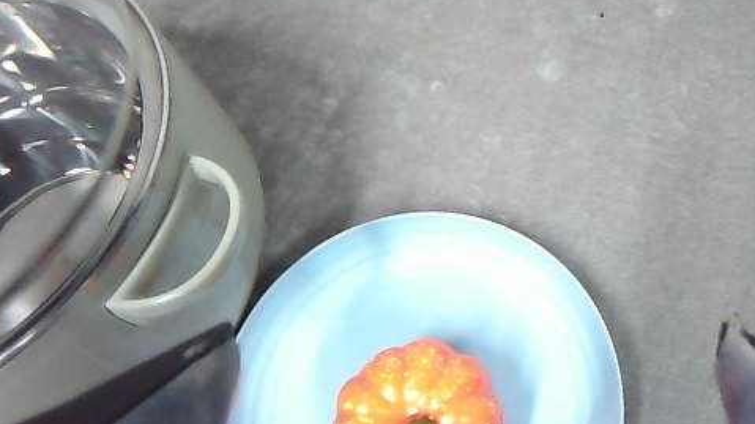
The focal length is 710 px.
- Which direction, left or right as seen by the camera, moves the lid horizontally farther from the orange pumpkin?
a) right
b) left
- b
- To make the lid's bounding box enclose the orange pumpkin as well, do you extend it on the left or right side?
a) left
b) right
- b
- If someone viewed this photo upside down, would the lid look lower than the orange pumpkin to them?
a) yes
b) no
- a
